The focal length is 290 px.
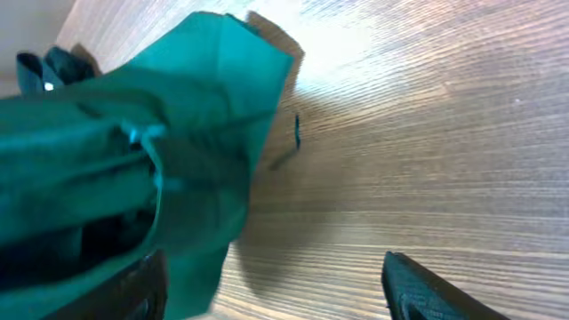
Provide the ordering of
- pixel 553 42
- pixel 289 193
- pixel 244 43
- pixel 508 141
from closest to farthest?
pixel 553 42, pixel 508 141, pixel 244 43, pixel 289 193

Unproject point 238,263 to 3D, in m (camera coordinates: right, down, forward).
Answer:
(-0.063, 0.153, 0.423)

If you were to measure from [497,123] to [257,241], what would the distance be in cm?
29.4

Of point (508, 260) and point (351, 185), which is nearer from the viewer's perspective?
point (508, 260)

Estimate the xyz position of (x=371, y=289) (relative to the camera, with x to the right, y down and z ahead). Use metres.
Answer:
(0.091, 0.132, 0.292)

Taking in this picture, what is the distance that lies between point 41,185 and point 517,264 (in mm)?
341

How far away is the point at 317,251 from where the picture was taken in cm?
32.4

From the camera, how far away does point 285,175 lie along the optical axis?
329 millimetres

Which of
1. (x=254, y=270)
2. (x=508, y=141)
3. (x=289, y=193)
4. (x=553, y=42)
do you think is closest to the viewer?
(x=553, y=42)

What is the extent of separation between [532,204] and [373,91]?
139 millimetres

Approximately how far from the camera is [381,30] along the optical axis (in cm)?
23.2

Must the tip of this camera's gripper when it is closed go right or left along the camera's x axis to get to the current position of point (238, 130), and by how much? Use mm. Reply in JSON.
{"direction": "left", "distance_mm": 46}

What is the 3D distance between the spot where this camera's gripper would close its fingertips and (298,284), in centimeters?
28.7

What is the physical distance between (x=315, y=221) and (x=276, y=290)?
0.13m

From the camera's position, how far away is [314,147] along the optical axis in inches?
11.69

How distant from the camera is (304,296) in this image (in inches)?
13.92

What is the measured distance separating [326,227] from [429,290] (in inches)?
9.65

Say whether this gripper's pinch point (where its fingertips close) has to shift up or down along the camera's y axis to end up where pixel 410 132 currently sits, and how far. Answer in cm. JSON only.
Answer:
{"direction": "up", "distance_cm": 5.6}

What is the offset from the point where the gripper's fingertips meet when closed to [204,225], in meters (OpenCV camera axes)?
(-0.067, 0.022, 0.155)

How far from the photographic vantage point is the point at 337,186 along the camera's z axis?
29.0 cm

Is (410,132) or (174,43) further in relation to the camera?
(174,43)

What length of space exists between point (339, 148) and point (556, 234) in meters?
0.17

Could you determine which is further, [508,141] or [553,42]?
[508,141]

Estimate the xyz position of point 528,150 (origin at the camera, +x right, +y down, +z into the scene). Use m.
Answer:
(0.166, -0.006, 0.191)

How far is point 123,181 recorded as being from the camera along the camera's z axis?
0.23 m

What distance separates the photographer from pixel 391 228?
26.4 cm

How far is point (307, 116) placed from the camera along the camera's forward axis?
11.58 inches
